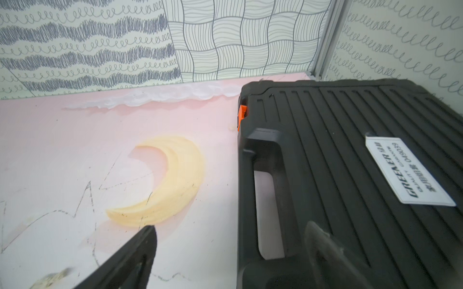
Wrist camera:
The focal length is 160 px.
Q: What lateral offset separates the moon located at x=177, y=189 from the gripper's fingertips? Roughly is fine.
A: 0.08 m to the left or so.
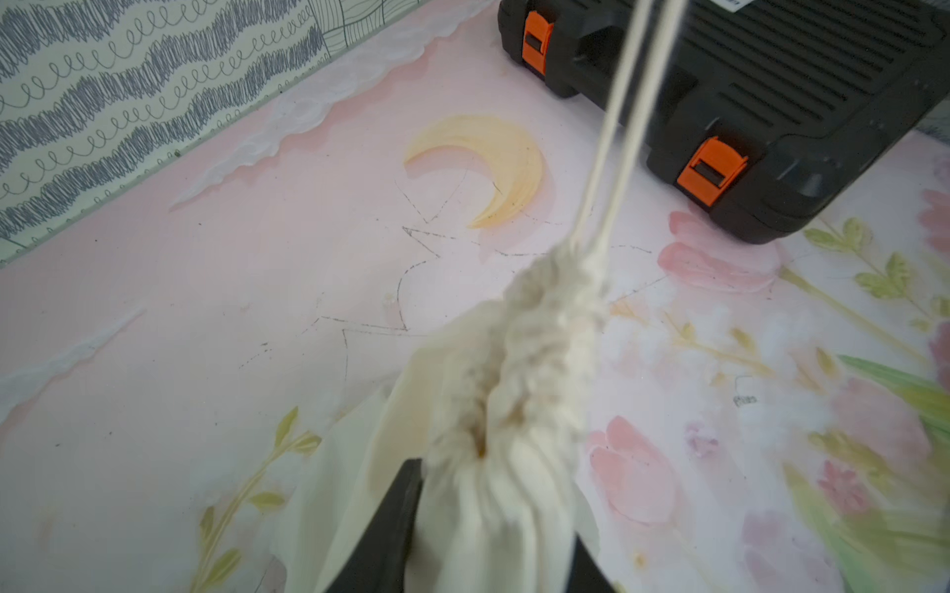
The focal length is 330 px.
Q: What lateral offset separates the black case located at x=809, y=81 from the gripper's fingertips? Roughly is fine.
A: 0.28 m to the right or so.
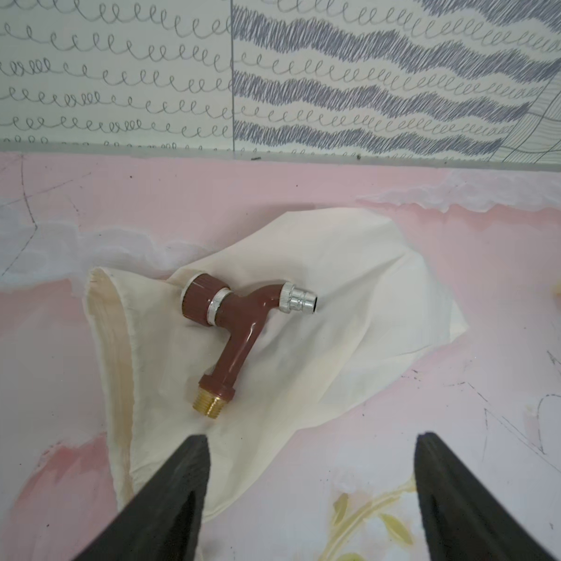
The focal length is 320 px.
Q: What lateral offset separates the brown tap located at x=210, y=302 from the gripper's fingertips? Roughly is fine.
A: 0.08 m to the left or so.
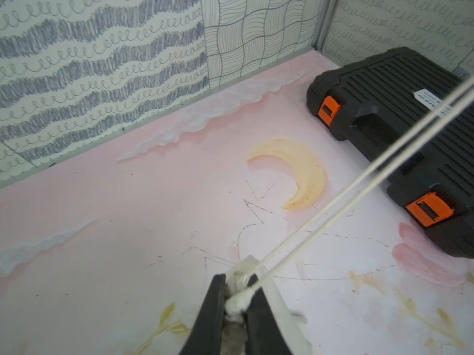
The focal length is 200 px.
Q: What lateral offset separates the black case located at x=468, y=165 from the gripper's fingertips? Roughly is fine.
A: 0.35 m to the right or so.
